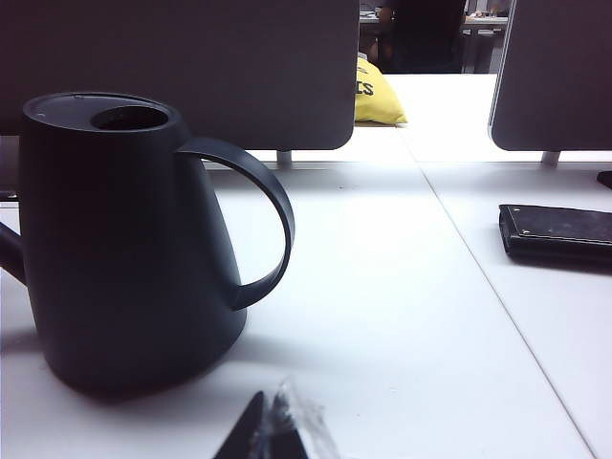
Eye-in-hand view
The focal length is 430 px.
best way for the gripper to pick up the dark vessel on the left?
Grip it by the curved handle on its right side and keep it upright in case there's liquid inside.
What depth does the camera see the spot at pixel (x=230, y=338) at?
~31.7 centimeters
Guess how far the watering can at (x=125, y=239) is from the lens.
~24.2 centimeters
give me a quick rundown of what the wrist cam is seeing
A white work surface with a dark, tapered vessel with a looped handle on the left and a flat black item on the right. Large dark panels stand behind them, with something yellow with dark lettering visible in the gap between. Part of what looks like the gripper is blurred at the bottom edge.
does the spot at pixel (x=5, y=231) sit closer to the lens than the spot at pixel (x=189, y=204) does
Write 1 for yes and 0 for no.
0
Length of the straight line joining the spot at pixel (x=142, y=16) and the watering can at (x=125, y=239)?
~42.2 centimeters
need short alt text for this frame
A matte dark vessel with a curved handle sits on a white desk in front of dark panels.
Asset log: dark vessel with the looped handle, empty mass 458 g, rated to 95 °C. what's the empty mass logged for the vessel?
458 g
